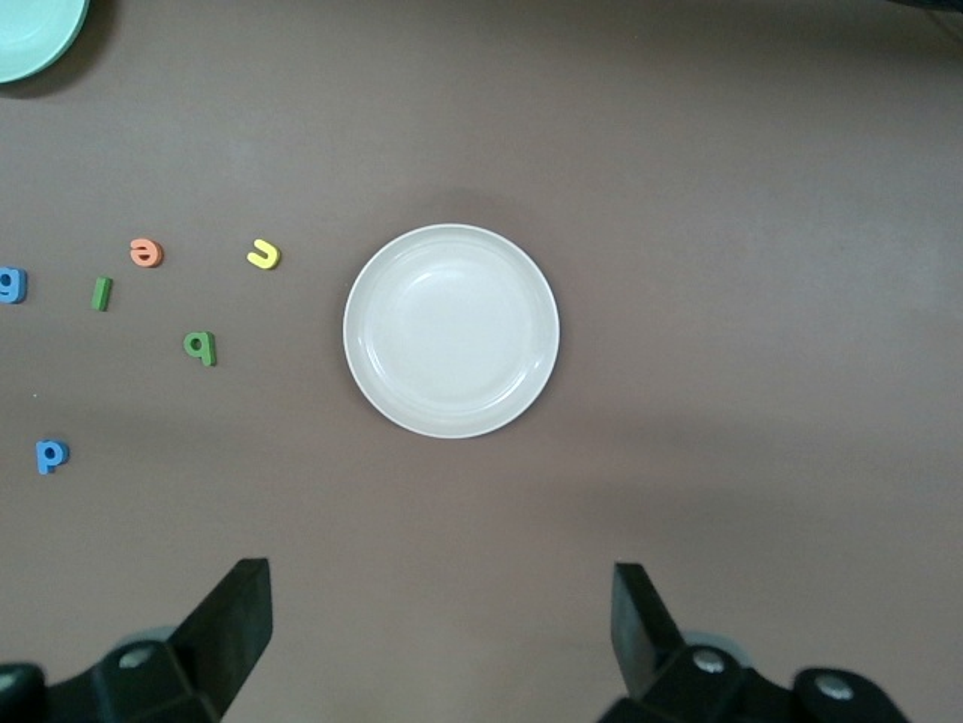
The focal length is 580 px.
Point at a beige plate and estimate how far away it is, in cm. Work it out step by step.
Location: (453, 332)
Endpoints: (342, 332), (560, 332)
Span in pixels = 560 - 342 = 218 px
Physical span: about 20.2 cm
Depth = focal length * physical span / span in pixels = 580 * 20.2 / 218 = 53.7 cm
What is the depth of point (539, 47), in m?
0.522
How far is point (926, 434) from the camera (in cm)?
58.4
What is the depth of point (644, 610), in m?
0.123
